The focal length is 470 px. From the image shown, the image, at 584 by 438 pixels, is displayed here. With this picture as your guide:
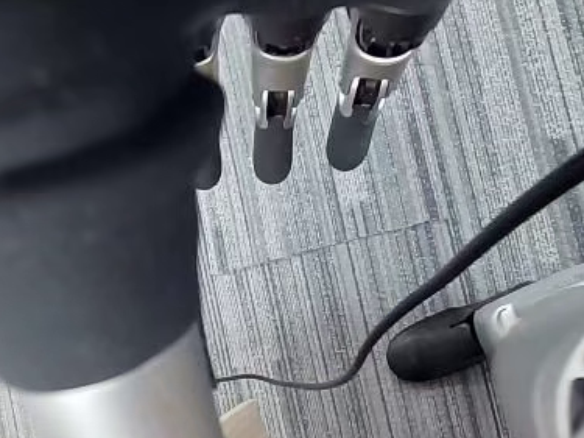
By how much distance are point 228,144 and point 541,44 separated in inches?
15.07

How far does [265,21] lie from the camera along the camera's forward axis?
0.129 meters

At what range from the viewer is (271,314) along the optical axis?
0.646m

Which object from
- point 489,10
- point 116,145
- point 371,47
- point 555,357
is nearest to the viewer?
point 116,145

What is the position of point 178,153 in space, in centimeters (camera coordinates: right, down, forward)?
(-1.3, -0.7, 5.4)

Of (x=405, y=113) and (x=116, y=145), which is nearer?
(x=116, y=145)

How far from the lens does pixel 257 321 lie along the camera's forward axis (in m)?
0.650

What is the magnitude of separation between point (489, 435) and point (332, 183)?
14.08 inches

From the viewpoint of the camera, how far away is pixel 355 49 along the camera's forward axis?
145 millimetres

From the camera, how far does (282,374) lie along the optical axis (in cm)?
63.2

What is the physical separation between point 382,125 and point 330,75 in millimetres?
97

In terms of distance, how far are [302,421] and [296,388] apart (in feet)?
0.146

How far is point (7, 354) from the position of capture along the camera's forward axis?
55 millimetres

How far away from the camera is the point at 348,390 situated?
1.998ft

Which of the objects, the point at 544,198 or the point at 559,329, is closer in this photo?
the point at 544,198

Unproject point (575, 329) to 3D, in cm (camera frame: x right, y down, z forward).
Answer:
(13.4, 5.4, 24.3)

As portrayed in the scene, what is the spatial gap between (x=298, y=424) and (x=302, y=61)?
0.565m

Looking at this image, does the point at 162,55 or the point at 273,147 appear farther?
the point at 273,147

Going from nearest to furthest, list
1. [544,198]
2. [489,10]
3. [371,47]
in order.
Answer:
[371,47]
[544,198]
[489,10]

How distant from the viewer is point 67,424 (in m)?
0.059

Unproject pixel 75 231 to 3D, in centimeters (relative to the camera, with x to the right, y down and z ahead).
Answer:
(-2.4, 0.1, 4.9)

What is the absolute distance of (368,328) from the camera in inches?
24.04

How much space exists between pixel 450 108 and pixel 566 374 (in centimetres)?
44.2
